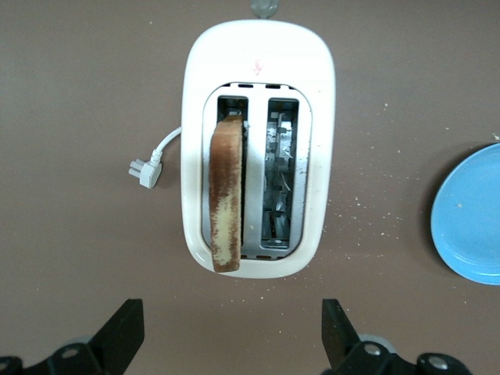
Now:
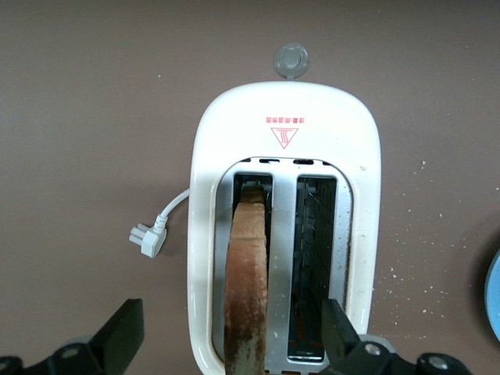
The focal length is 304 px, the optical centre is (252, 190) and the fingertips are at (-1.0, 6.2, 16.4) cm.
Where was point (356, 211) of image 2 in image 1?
[314, 126]
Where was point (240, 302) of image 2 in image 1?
[219, 170]
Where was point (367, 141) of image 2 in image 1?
[323, 68]
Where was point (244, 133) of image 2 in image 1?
[225, 61]
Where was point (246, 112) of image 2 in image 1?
[227, 44]
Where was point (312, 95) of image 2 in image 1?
[279, 30]
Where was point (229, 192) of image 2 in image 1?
[213, 112]
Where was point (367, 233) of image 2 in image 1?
[323, 144]
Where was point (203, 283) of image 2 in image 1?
[193, 184]
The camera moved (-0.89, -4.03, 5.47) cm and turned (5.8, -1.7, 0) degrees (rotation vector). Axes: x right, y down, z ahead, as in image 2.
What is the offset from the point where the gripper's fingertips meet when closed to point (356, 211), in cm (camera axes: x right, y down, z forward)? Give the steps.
Same point in image 1: (314, 126)
Lens distortion: small
With the camera's turn undone = (314, 126) rotated by (-5.8, 1.7, 0) degrees = (322, 157)
Parallax in y = 157 - 211 = -54 px
Pixels from centre = 157 - 190 = -33 px
Depth = (focal length * move down - pixels from centre * move ahead) / parallax = (304 * (-4.03) - (-33) * 5.47) / (-54) = (-1225.12 - (-180.51)) / (-54) = -1044.61 / (-54) = 19.3 cm
Right of the camera = (x - centre x) * depth / focal length = (356 - 252) * 19.3 / 304 = 6.6 cm
Down from the camera = (y - centre y) * depth / focal length = (211 - 190) * 19.3 / 304 = 1.3 cm
From the fingertips = (right, down, depth) - fingertips = (6.6, 1.3, 19.3) - (-1.0, 6.2, 16.4) = (7.6, -4.9, 2.9) cm
Is that point where the fingertips would close? no
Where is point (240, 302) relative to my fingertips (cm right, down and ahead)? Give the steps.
Same point in image 1: (219, 170)
Lens distortion: small
With the camera's turn undone = (219, 170) rotated by (-5.8, 1.7, 0) degrees = (228, 201)
Parallax in y = 201 - 302 = -101 px
Pixels from centre = 201 - 190 = 11 px
Depth = (focal length * move down - pixels from centre * move ahead) / parallax = (304 * (-4.03) - 11 * 5.47) / (-101) = (-1225.12 - 60.17) / (-101) = -1285.29 / (-101) = 12.7 cm
Right of the camera = (x - centre x) * depth / focal length = (240 - 252) * 12.7 / 304 = -0.5 cm
Down from the camera = (y - centre y) * depth / focal length = (302 - 190) * 12.7 / 304 = 4.7 cm
From the fingertips = (right, down, depth) - fingertips = (-0.5, 4.7, 12.7) - (-1.0, 6.2, 16.4) = (0.5, -1.5, -3.7) cm
Is that point where the fingertips would close? no
